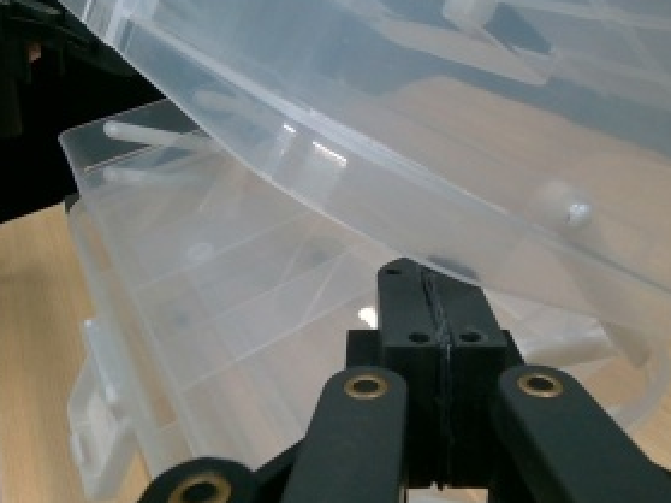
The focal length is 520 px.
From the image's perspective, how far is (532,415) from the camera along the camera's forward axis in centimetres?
6.2

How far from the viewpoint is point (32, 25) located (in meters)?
0.314

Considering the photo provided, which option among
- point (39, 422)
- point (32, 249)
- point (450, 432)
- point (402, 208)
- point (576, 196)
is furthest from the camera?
point (32, 249)

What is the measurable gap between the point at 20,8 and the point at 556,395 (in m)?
0.357

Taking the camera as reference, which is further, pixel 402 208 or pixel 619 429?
pixel 402 208

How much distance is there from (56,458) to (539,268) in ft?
1.062

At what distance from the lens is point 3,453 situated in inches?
13.10

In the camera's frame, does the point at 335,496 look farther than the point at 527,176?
No

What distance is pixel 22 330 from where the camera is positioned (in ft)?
1.406

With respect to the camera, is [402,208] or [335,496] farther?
[402,208]

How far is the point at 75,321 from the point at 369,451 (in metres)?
0.424

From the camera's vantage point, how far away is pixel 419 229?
10.1cm

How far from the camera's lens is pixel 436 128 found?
0.384 ft

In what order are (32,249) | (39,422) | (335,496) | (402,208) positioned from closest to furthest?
(335,496)
(402,208)
(39,422)
(32,249)

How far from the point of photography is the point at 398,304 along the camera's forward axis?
91mm

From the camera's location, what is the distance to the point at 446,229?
100 millimetres

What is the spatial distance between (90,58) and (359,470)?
33.3cm

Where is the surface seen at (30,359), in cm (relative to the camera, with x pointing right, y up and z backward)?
(-22.3, -8.0, -39.9)

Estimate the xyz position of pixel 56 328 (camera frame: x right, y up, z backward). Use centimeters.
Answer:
(-21.6, -6.0, -42.3)

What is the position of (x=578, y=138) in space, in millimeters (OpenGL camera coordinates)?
(58, 27, -120)

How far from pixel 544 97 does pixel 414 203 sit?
4.4 centimetres

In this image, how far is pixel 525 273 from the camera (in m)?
0.105
